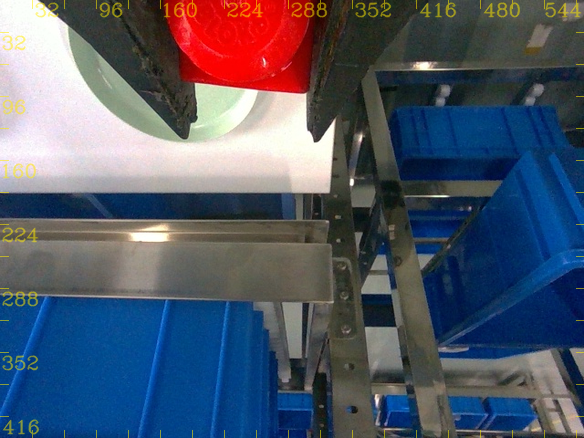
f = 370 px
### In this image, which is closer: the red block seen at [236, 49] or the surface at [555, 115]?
the red block seen at [236, 49]

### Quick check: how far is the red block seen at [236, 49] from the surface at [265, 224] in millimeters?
374 mm

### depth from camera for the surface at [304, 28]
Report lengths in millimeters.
72 mm

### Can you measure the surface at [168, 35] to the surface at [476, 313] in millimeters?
667 mm

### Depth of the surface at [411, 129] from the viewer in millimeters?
902 mm

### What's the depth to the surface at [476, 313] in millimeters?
605 mm

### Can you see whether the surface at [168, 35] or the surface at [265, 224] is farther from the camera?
the surface at [265, 224]

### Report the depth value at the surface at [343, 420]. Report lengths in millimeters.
396 mm

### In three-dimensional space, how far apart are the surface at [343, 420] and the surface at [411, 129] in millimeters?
714 mm

